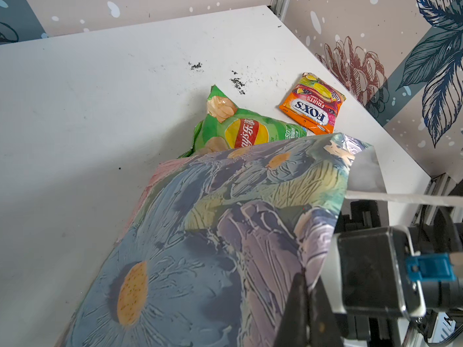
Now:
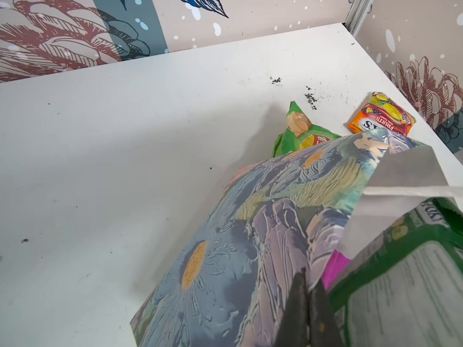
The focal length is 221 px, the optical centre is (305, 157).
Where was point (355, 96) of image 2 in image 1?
[286, 78]
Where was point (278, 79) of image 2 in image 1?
[199, 64]
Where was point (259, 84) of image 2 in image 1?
[175, 70]
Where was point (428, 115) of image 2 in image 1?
[358, 93]
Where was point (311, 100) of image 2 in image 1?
[238, 85]
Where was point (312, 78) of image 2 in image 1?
[238, 62]
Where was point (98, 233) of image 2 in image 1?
out of view
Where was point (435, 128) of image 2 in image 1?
[365, 105]
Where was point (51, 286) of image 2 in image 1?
out of view
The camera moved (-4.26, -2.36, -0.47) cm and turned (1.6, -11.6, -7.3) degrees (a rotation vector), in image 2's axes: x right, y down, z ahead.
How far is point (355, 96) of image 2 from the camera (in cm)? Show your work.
Same point in image 1: (286, 78)
Lens distortion: small, but non-square pixels can throw off triangulation
Depth by eye ≈ 58.2 cm
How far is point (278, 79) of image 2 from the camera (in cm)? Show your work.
Same point in image 1: (199, 64)
Lens distortion: small, but non-square pixels can throw off triangulation
Depth by eye ≈ 52.9 cm
